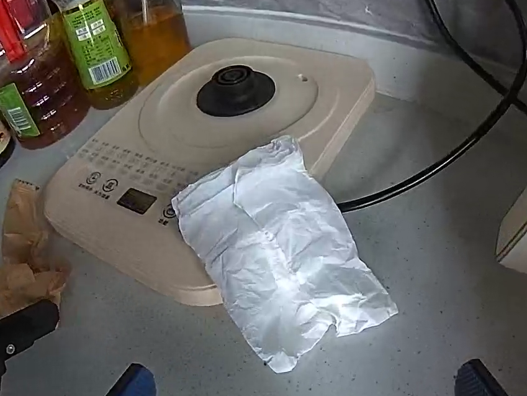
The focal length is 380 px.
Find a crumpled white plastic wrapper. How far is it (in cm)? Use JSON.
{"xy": [285, 252], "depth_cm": 17.7}
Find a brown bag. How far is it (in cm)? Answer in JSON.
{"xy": [25, 264], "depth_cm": 18.1}
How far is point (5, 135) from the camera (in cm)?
27.3
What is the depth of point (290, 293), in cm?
17.3
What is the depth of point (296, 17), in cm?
28.0
